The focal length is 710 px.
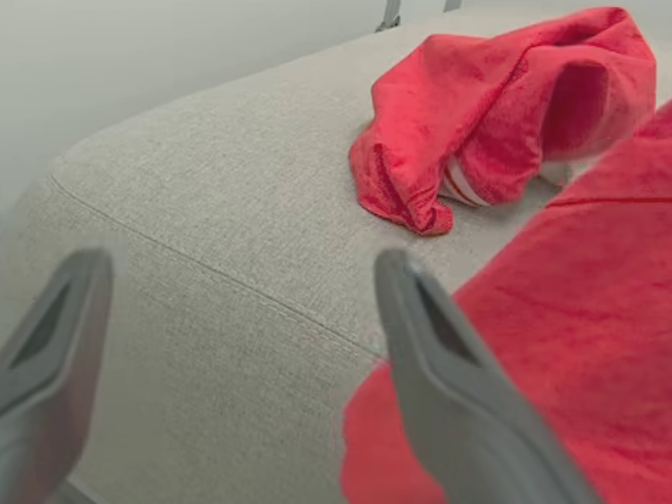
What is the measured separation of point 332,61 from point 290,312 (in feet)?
1.316

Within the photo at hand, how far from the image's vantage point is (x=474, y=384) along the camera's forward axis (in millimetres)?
76

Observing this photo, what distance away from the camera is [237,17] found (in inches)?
41.51

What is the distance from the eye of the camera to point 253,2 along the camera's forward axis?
3.505 feet

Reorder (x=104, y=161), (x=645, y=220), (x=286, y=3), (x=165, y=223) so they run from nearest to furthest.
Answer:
(x=645, y=220) < (x=165, y=223) < (x=104, y=161) < (x=286, y=3)

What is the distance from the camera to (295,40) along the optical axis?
4.016ft

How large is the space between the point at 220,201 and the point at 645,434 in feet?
0.997

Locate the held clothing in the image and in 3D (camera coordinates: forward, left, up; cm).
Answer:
(668,345), at (17.4, -7.9, -2.2)

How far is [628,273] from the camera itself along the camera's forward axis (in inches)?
6.99

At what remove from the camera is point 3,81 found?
2.394 ft

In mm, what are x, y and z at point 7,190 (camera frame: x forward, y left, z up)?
(796, 391, 73)

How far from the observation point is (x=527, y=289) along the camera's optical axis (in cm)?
18.7

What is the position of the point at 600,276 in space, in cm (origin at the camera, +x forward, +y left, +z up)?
(18.0, -6.5, -0.6)

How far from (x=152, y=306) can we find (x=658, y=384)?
11.72 inches

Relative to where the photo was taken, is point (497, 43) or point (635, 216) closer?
point (635, 216)

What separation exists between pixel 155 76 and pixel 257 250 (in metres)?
0.626

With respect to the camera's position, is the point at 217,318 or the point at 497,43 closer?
the point at 217,318

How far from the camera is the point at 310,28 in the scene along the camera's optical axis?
1.260 metres
